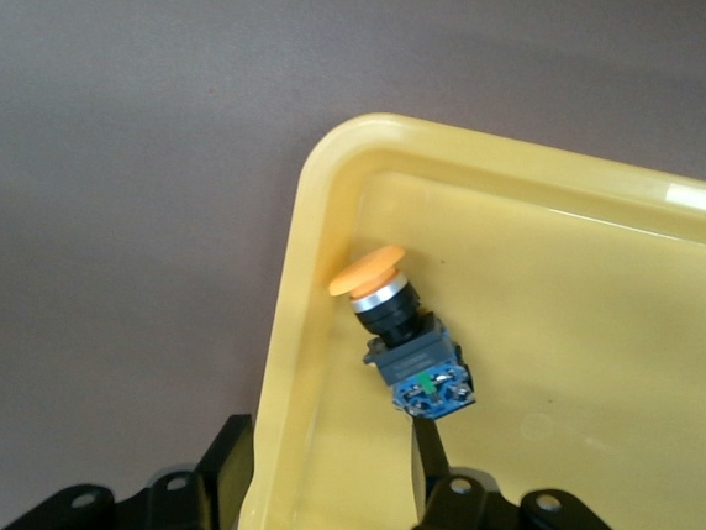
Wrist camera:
depth to the spot at pixel 305,3 (mm)	217
range to the spot at pixel 377,121 (mm)	195
the spot at pixel 210,106 range from camera (mm)	234
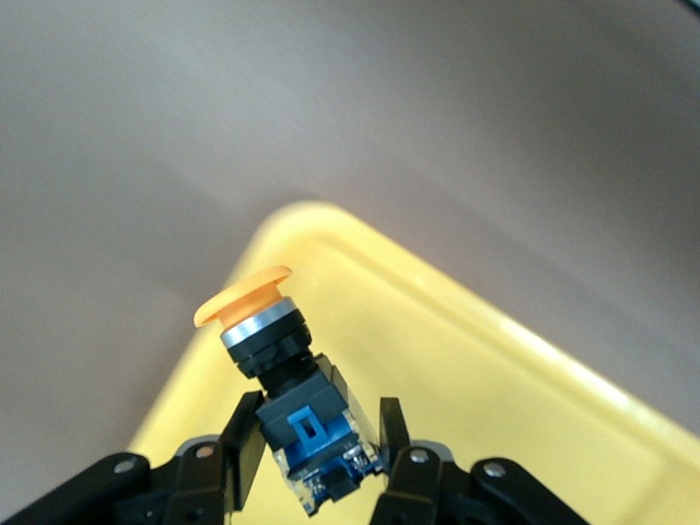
depth to the spot at pixel 418,497 (mm)	94
range to the spot at pixel 653,111 (mm)	249
the spot at pixel 194,325 range from camera (mm)	269
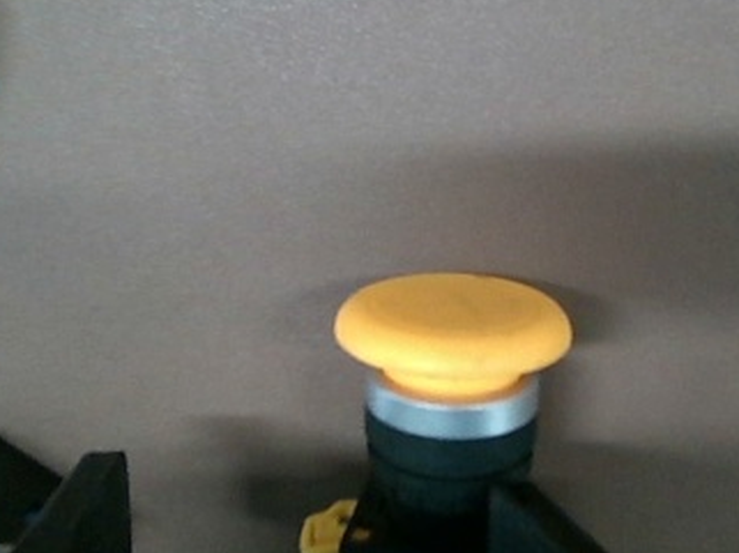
depth to the spot at pixel 682,107 (mm)	149
range to the spot at pixel 496,95 (mm)	155
the spot at pixel 284,12 range from camera (mm)	159
